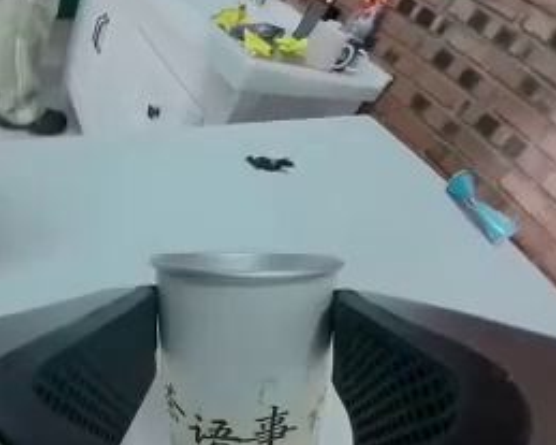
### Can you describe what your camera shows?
My gripper's dark fingers are around a pale cup with Chinese characters on it, above a white table with a small dark item and a blue object on it, while a white cabinet, a mug, some yellow items and a brick-patterned wall are in the background.

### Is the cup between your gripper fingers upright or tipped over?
The cup is upright.

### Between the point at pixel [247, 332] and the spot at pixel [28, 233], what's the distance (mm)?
Roughly 164mm

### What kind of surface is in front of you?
A plain white tabletop

